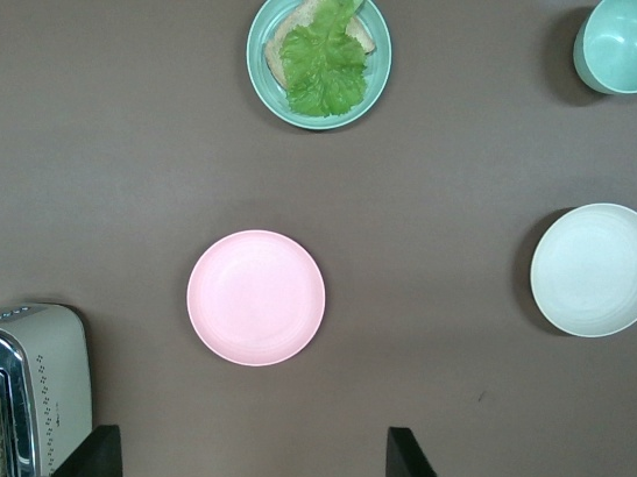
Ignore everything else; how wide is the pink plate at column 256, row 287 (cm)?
19.8
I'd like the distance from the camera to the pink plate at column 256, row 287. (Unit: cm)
67.1
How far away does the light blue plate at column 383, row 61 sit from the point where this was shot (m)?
0.626
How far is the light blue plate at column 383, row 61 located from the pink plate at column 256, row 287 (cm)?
36.7
